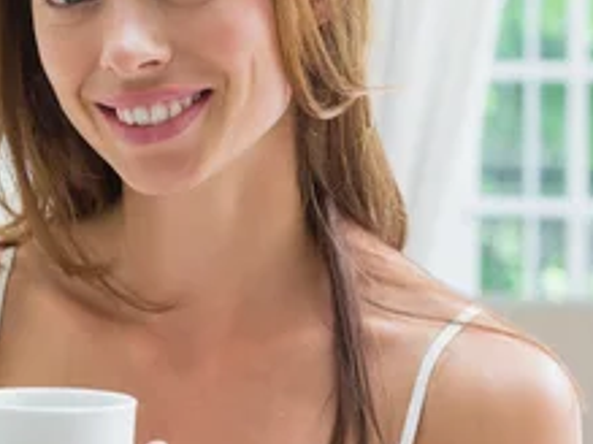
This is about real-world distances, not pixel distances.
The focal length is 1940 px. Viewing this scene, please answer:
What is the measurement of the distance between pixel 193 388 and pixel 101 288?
98 millimetres

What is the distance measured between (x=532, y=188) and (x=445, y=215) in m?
0.25

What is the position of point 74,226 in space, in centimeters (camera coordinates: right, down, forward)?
(-16, 0, 136)

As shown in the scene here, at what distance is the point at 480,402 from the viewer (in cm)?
123

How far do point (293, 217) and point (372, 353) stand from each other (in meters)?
0.12

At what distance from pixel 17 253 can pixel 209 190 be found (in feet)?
0.55

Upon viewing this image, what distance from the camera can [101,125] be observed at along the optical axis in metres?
1.16

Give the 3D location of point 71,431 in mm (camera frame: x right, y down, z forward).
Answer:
(-104, 97, 895)

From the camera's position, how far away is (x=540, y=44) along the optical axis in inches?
186

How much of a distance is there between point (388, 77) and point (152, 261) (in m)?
3.27

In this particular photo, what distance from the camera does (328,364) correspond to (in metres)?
1.29

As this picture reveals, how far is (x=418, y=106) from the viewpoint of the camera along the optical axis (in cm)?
451

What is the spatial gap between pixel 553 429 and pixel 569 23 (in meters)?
3.56

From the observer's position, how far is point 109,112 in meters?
1.16

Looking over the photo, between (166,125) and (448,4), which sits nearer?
(166,125)

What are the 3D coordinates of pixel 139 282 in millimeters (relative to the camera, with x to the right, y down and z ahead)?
(-109, 42, 1341)

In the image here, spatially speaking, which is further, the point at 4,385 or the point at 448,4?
the point at 448,4

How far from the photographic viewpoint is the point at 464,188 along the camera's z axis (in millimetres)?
4753

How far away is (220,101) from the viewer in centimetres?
116

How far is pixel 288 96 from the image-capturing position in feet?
4.02

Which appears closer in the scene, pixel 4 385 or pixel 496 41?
pixel 4 385

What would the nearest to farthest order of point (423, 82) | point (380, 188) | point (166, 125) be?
point (166, 125) < point (380, 188) < point (423, 82)

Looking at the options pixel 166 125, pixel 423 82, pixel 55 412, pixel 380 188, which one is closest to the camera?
pixel 55 412
